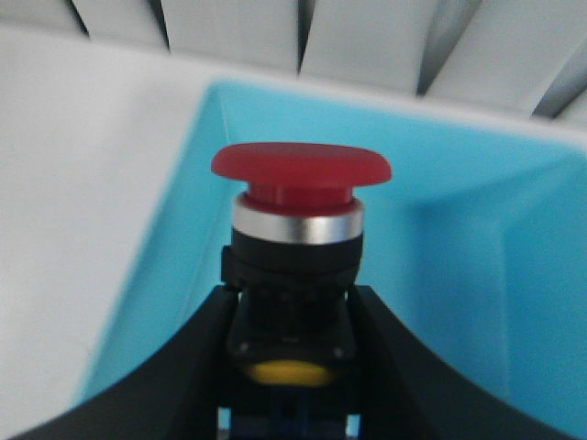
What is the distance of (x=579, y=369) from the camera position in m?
0.24

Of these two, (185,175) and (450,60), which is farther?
(450,60)

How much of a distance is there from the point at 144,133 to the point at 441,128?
0.24 meters

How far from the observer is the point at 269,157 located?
0.273ft

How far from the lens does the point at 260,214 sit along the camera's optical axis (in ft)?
0.29

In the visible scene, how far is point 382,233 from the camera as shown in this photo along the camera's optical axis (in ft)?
1.14

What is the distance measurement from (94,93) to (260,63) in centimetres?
15.0

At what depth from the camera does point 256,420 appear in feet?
0.20

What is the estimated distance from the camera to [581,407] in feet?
0.76

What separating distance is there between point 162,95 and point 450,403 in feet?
1.26

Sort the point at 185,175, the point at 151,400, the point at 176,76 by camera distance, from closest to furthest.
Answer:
the point at 151,400
the point at 185,175
the point at 176,76

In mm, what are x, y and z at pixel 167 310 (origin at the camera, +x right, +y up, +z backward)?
(-75, -62, -278)

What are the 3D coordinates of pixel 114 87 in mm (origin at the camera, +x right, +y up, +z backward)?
(-156, 108, -402)

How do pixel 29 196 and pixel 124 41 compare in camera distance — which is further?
pixel 124 41

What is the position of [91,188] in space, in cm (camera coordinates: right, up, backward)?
(-15.5, 1.6, -35.3)

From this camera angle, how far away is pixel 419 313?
1.056ft

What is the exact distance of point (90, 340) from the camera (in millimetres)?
301

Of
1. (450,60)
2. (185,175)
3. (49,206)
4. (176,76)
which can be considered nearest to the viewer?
(185,175)

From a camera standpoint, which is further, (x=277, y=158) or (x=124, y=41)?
(x=124, y=41)

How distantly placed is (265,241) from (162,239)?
171 mm

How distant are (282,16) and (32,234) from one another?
0.829 ft

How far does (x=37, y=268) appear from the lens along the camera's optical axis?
321 millimetres

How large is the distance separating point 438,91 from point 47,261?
0.36 metres
